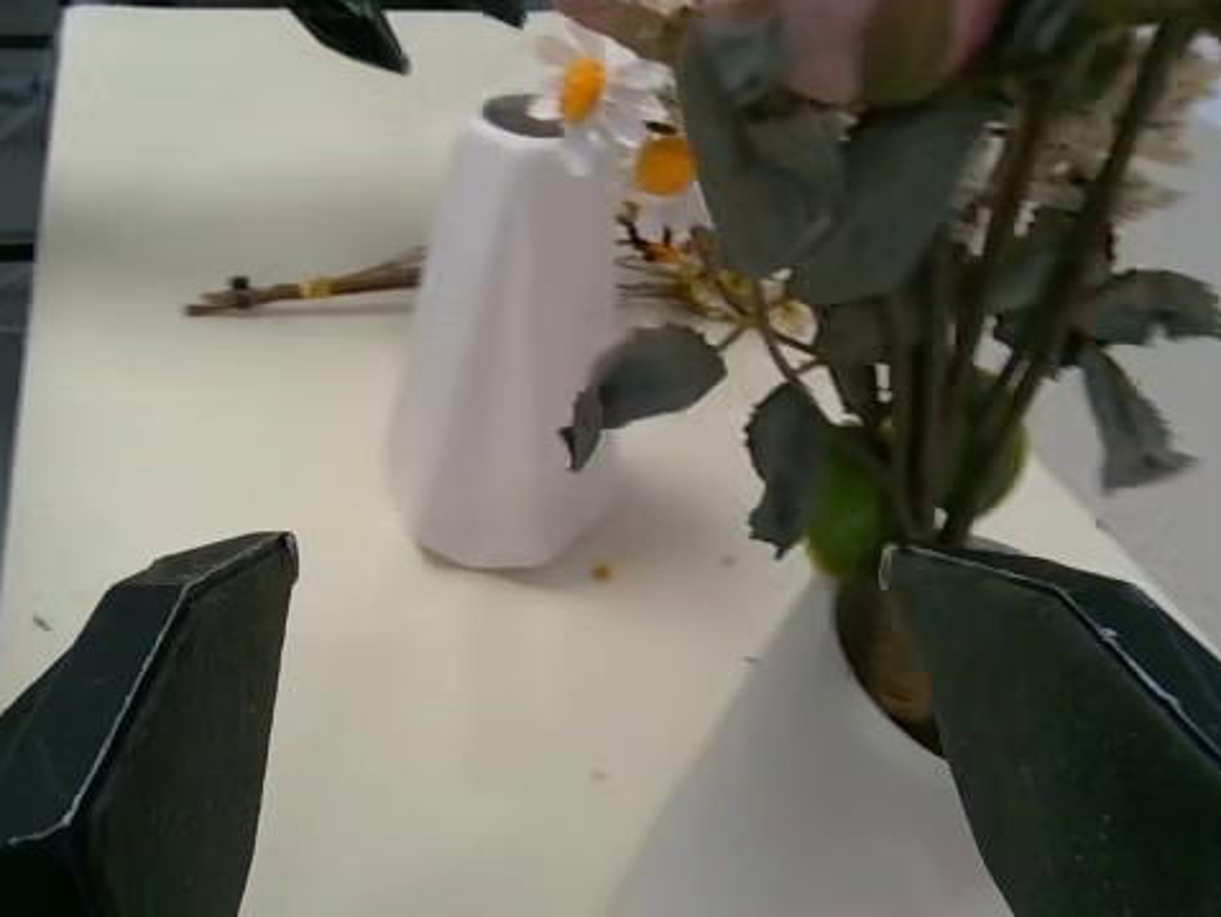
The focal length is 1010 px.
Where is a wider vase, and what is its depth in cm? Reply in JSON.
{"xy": [514, 302], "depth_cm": 28.2}
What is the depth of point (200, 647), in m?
0.07
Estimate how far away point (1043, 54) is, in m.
0.11
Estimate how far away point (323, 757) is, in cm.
29.5
